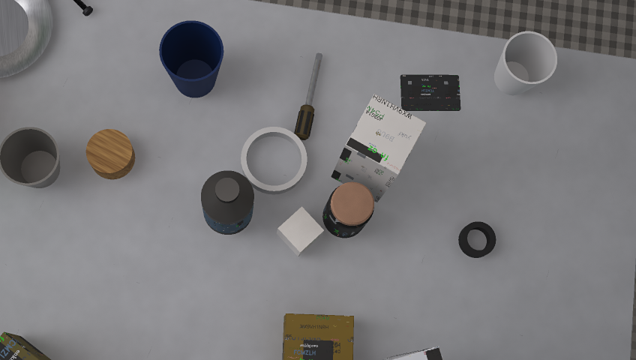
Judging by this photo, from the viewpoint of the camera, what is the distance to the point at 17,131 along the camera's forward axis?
4.157 feet

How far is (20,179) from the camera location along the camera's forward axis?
1.300m

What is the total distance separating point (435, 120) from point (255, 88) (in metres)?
0.261

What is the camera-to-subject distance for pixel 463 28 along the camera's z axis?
2176mm

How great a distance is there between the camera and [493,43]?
1.428 metres

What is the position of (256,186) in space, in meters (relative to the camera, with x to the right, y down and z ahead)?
(-0.083, 0.009, 1.330)

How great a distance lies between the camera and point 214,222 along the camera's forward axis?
126.3 cm

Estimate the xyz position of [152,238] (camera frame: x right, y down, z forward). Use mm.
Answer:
(-225, 79, 1327)

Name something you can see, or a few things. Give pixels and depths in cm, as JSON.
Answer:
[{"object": "cube", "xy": [299, 231], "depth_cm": 130.1}, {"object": "cup", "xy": [30, 157], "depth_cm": 133.3}]

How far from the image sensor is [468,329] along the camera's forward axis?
133.7 cm

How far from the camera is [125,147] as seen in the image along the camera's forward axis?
1.309 metres

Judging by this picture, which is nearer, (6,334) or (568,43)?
(6,334)

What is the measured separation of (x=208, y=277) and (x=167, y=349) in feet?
0.360

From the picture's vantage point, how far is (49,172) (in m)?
1.331

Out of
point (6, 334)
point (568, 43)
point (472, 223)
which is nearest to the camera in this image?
point (6, 334)

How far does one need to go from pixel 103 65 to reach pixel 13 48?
0.126 metres

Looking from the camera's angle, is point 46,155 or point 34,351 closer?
point 34,351

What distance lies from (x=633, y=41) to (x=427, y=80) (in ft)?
3.235
